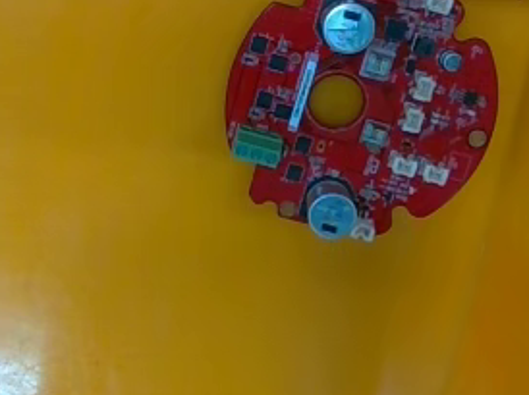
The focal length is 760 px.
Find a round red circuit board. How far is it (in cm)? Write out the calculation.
Pixel: (425, 112)
Edges: (233, 70), (487, 142)
Apparent size = sqrt((487 - 233)**2 + (142 - 70)**2) = 264 px
Real size ~ 9.2 cm
Distance from the camera = focal length * real size / apparent size = 760 * 9.2 / 264 = 26.5 cm
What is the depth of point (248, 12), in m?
0.26
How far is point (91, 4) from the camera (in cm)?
25.1
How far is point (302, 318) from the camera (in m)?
0.29
